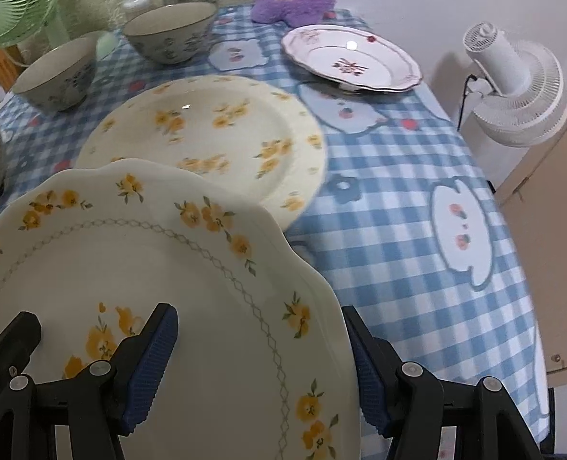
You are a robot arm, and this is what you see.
(1) Point to the small pink-trimmed plate, then give the depth in inches. (Use "None" if it's out of view.)
Solution: (353, 59), 14 inches
(2) How far is the spot at pixel (266, 306) from me, looking through this camera (inches)? Leave out the unit.
Solution: 5
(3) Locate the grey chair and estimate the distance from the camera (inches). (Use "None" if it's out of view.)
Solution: None
(4) What's the distance to the spot at pixel (490, 285) from the camera position (inches)? Leave out the unit.
Solution: 8
